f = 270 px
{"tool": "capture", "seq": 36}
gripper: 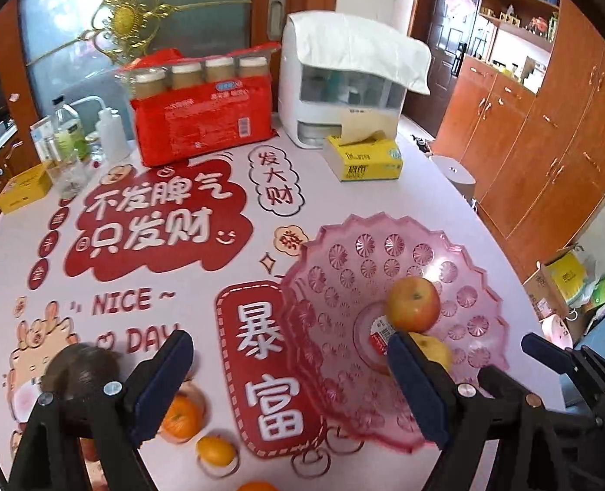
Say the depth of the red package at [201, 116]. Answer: 441 mm
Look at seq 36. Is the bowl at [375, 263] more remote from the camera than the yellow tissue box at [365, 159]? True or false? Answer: false
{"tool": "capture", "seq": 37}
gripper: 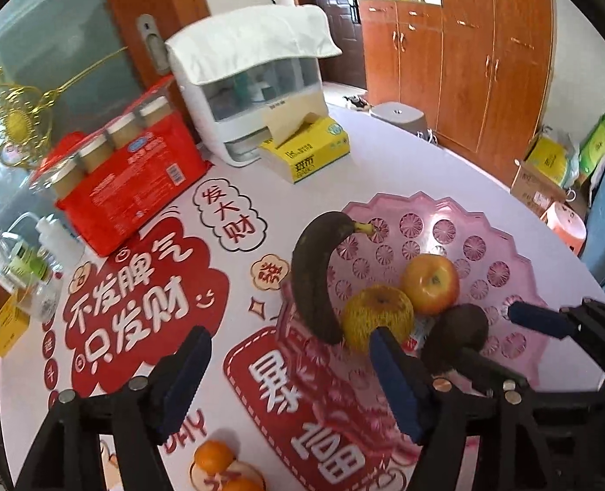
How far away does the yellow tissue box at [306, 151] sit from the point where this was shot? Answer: 422 mm
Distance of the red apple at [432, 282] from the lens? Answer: 241 mm
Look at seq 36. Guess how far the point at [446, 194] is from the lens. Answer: 516 mm
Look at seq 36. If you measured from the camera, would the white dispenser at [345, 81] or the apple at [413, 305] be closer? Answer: the apple
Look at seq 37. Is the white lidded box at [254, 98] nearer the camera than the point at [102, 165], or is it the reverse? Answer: the point at [102, 165]
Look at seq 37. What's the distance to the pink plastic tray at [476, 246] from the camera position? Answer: 268 mm
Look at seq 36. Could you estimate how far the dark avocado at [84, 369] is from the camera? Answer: 180 mm
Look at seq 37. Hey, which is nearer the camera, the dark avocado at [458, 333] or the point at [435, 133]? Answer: the dark avocado at [458, 333]
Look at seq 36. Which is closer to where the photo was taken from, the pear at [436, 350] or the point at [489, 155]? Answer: the pear at [436, 350]
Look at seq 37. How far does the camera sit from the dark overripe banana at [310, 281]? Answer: 228 mm
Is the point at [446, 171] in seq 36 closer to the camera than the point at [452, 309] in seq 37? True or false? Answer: false
